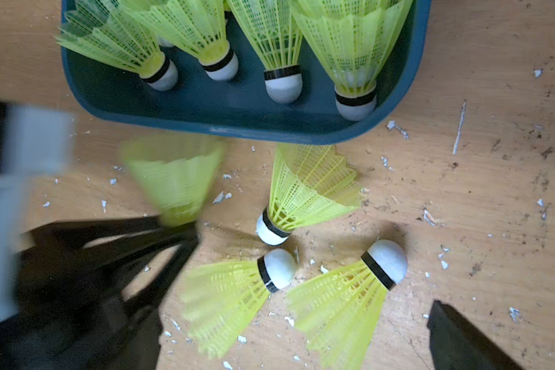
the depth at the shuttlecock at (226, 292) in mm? Roughly 209 mm
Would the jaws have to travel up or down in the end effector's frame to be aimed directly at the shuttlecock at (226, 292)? Down
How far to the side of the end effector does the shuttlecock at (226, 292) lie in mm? Left by 43 mm
